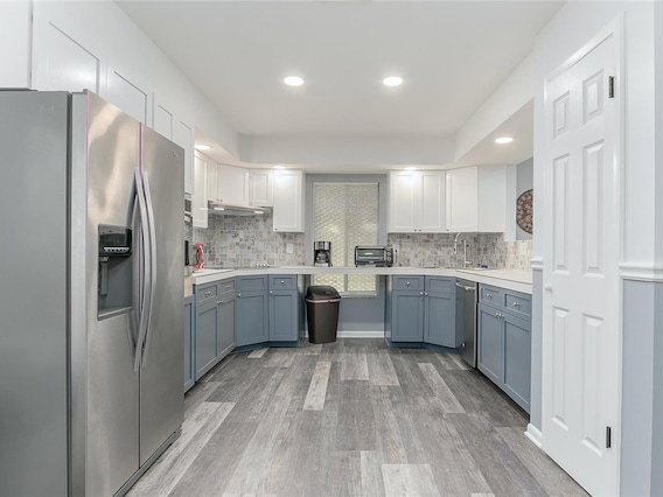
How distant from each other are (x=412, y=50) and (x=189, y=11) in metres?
1.40

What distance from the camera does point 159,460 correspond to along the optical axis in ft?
7.14

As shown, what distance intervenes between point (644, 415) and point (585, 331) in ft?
1.45

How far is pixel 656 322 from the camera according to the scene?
1.46 m

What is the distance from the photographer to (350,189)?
17.9 feet

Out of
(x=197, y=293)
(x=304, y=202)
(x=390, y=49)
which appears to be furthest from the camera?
(x=304, y=202)

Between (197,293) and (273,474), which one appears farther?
(197,293)

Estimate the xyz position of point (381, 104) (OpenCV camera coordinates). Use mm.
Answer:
(459, -1330, 3692)

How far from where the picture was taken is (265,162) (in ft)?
15.9

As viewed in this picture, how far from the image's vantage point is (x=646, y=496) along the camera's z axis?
1.49 m

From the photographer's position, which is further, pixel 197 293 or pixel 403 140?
pixel 403 140

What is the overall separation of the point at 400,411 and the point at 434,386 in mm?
642

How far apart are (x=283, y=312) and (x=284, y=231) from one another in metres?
1.04

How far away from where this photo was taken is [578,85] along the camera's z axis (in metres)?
1.93

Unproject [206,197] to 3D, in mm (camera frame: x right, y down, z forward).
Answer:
(-1303, -529, 4228)

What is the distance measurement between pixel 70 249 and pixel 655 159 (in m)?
2.22

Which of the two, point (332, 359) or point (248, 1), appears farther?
point (332, 359)

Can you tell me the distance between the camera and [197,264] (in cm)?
392

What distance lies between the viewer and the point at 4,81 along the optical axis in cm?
161

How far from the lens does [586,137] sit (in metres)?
1.85

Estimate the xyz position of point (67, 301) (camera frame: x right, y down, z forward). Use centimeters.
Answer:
(-100, 20, 155)

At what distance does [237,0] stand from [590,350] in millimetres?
2526

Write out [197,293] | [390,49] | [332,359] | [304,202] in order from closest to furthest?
[390,49] → [197,293] → [332,359] → [304,202]
